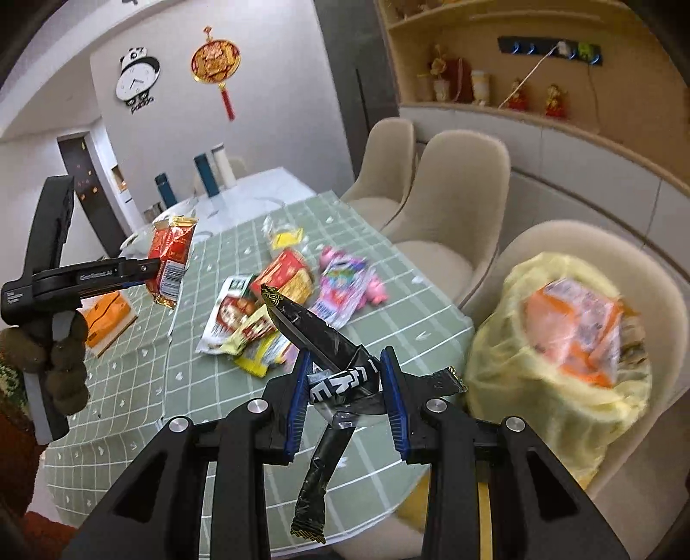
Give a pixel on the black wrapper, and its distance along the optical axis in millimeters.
[319, 340], 124 millimetres

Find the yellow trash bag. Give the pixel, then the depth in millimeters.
[556, 357], 159 millimetres

